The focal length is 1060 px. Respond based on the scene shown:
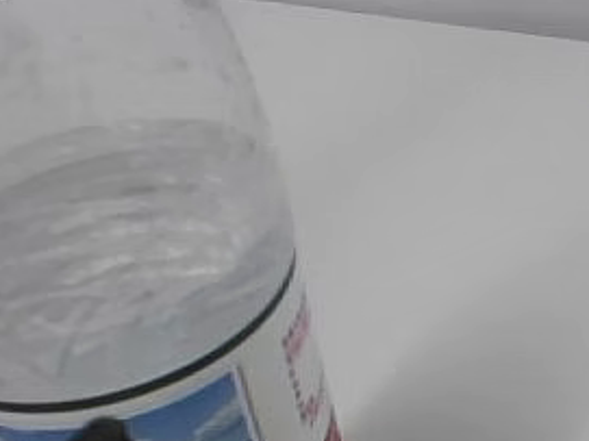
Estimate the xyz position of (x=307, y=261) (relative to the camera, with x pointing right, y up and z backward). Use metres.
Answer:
(0.005, -0.016, -0.402)

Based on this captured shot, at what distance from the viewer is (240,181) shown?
17.3cm

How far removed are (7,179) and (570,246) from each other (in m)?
0.260

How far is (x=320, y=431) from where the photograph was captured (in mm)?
191

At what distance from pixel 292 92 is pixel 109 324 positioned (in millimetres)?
378

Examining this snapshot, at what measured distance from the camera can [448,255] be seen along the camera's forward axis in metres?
0.388

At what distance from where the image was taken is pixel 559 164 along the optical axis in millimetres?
426

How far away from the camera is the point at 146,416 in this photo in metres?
0.162

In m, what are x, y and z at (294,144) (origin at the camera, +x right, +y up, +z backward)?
(0.000, 0.034, -0.482)

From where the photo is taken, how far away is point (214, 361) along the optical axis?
165 mm

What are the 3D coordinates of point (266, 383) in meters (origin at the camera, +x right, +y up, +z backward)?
(-0.005, -0.026, -0.173)

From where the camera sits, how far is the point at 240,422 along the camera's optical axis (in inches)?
6.74

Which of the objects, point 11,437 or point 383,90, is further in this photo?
point 383,90

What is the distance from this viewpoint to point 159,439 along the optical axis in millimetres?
165

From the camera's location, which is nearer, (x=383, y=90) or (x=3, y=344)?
(x=3, y=344)

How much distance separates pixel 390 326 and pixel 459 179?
9.4cm

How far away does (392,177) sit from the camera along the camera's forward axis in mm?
441

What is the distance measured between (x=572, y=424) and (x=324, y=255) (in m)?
0.130

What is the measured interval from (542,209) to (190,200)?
0.259 m

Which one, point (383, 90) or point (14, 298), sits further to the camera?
point (383, 90)

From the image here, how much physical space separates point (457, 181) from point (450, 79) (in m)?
0.093
